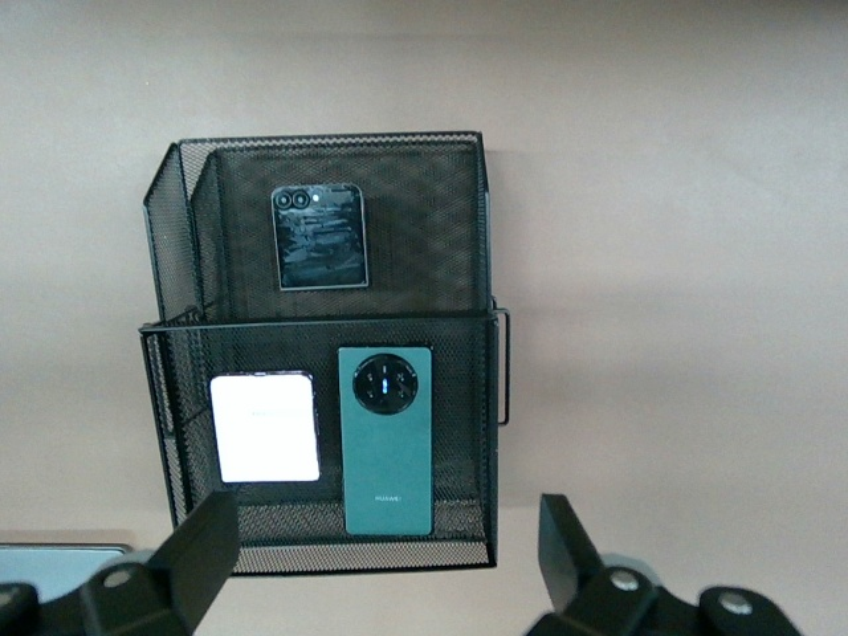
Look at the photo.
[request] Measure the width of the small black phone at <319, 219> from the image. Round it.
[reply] 8 cm
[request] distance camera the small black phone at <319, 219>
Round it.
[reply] 46 cm
